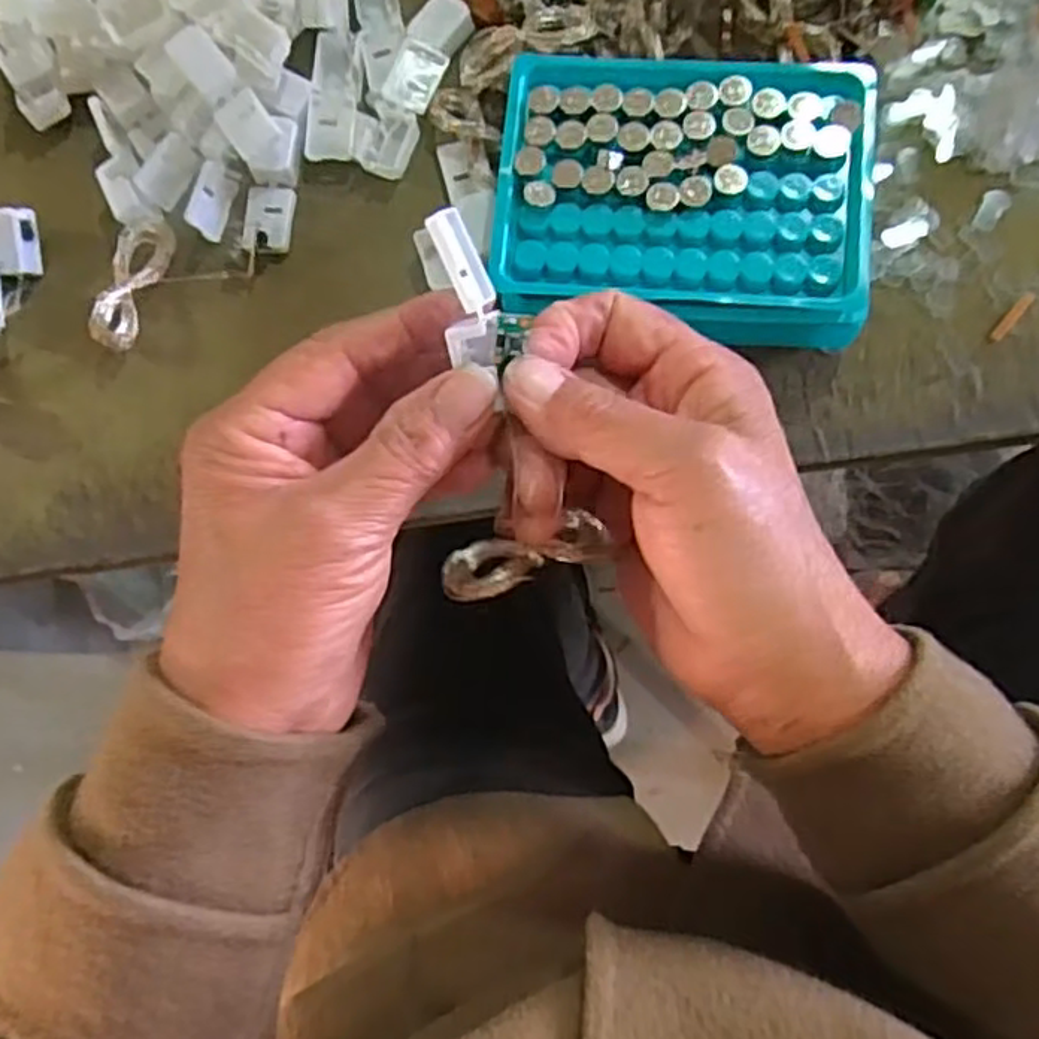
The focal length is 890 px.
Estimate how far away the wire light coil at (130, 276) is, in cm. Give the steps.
Edge pixels: (160, 217), (110, 350)
Actual span: about 5.7 cm
Apparent span = sqrt((160 - 110)^2 + (350 - 217)^2) = 142 px
Distance = focal length * actual span / apparent span = 890 * 5.7 / 142 = 35.7 cm
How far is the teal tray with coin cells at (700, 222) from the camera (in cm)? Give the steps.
Edge pixels: (494, 200), (873, 200)
Actual span: about 14.1 cm
Apparent span = 873 - 494 = 379 px
Distance = focal length * actual span / apparent span = 890 * 14.1 / 379 = 33.1 cm
